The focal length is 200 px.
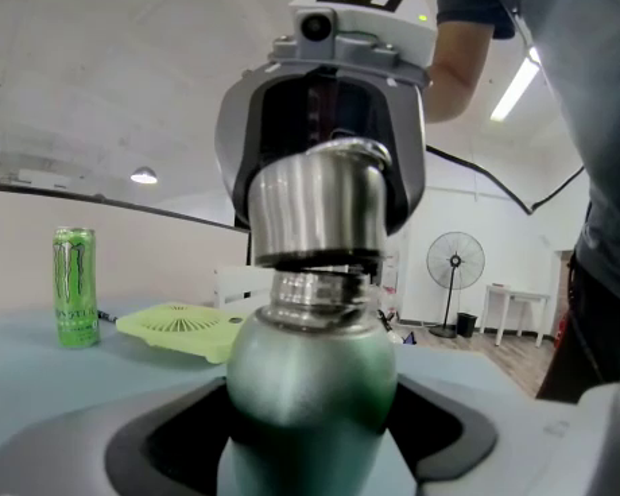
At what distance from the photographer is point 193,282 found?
0.680 meters

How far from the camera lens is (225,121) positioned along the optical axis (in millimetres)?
88

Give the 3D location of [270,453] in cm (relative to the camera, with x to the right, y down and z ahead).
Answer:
(-1.7, 8.9, 6.0)

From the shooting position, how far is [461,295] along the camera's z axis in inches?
103.45

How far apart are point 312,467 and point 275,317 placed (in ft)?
0.228

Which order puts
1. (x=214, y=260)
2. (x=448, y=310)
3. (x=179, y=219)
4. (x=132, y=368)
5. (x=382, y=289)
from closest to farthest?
(x=132, y=368)
(x=179, y=219)
(x=214, y=260)
(x=448, y=310)
(x=382, y=289)

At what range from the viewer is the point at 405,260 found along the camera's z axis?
296.6 cm

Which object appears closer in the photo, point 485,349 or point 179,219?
point 179,219

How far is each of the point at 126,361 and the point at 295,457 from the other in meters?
0.216

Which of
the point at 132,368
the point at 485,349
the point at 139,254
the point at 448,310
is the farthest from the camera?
the point at 448,310

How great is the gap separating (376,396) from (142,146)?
544.9cm

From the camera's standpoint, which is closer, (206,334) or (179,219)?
(206,334)

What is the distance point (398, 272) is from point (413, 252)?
38.8cm

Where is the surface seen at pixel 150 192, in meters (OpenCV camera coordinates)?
(-3.854, -1.510, 4.199)

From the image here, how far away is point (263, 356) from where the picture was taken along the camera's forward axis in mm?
72

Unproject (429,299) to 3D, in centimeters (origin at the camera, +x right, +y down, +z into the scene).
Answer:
(180.6, 73.1, 275.7)

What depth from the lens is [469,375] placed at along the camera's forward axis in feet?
0.603

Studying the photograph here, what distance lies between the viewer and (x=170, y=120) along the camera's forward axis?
3137 mm

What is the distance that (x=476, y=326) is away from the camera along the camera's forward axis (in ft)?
8.264

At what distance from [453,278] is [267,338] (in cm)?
337.8

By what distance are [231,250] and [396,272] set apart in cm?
280.9

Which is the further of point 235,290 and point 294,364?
point 235,290

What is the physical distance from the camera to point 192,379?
14.9 cm
